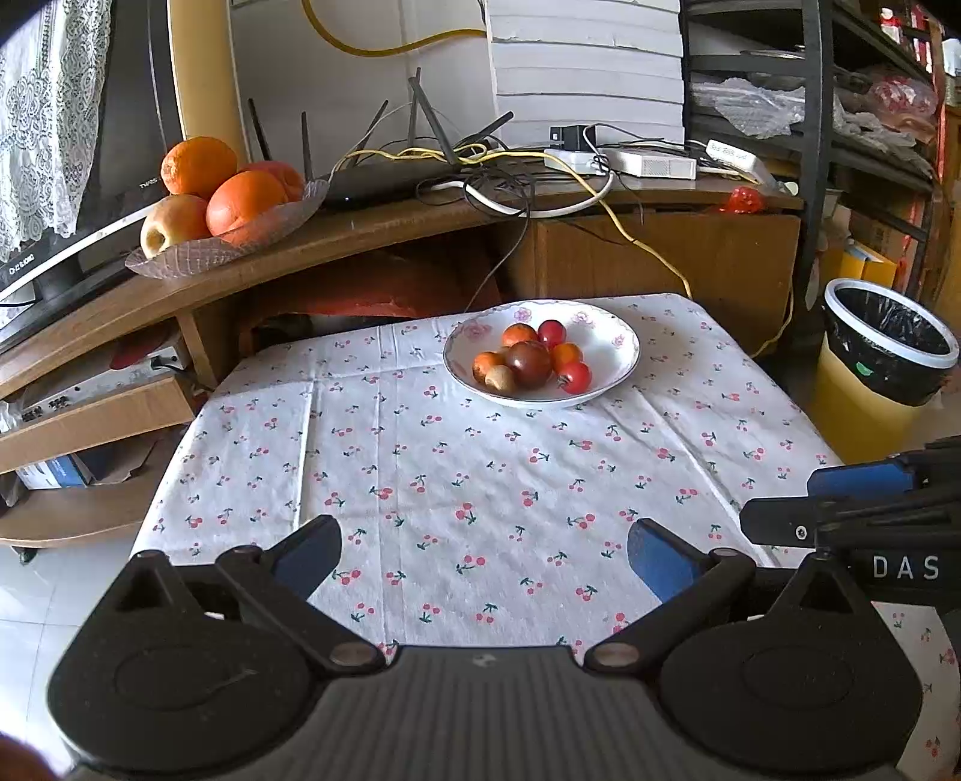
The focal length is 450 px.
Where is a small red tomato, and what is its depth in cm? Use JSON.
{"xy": [575, 375], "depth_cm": 37.5}
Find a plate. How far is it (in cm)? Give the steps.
Position in the image: (608, 343)
Opposite edges: (443, 354), (639, 354)
Span in the image = 639 - 443 = 196 px
Physical span ≈ 18.2 cm
Distance from the camera = focal length · physical span / span in the image = 450 · 18.2 / 196 = 41.8 cm
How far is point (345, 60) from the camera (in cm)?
56.4
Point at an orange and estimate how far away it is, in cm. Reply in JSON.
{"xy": [198, 164], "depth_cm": 34.8}
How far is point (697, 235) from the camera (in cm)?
50.7
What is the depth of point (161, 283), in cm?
39.7
